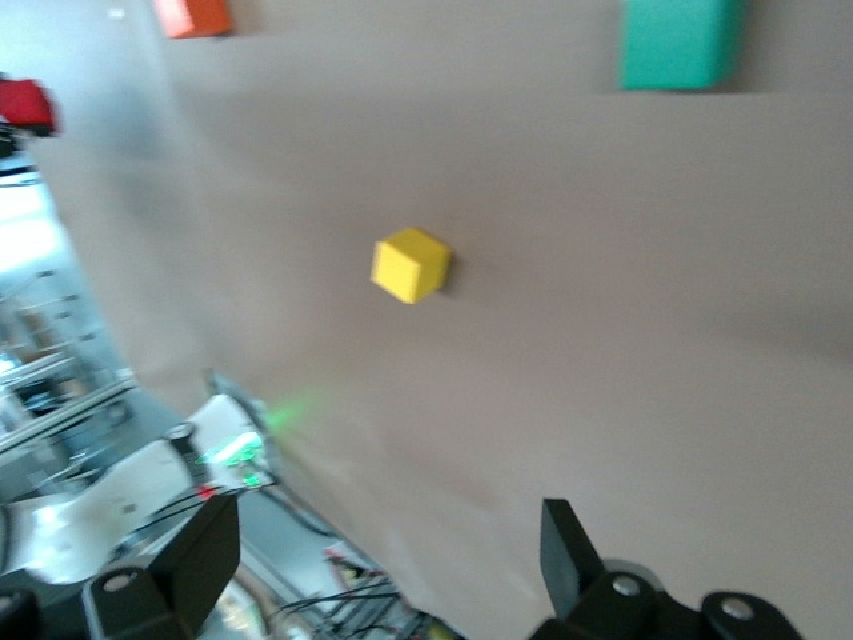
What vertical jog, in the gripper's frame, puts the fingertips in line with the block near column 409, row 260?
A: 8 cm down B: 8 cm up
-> B
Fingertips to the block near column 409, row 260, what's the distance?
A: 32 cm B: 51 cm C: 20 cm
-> A
